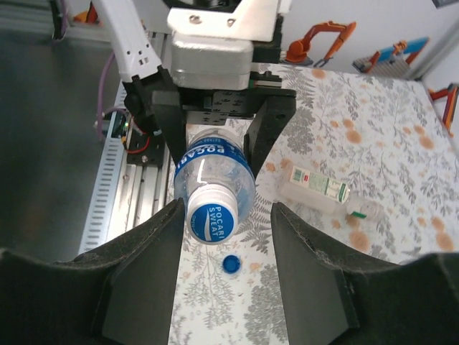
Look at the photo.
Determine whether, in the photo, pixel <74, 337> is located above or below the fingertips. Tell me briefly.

Pixel <74, 337> appears below the fingertips in the photo.

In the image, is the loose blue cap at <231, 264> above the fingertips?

No.

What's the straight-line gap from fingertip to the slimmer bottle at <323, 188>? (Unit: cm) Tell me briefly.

41.8 cm from the fingertips.

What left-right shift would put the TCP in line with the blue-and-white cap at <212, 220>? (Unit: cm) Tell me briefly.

Looks like 0.9 cm to the left.

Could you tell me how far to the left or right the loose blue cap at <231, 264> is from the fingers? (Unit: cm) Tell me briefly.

Something like 0.2 cm to the right.

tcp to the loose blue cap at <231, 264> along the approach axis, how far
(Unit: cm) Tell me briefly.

Roughly 11.1 cm.

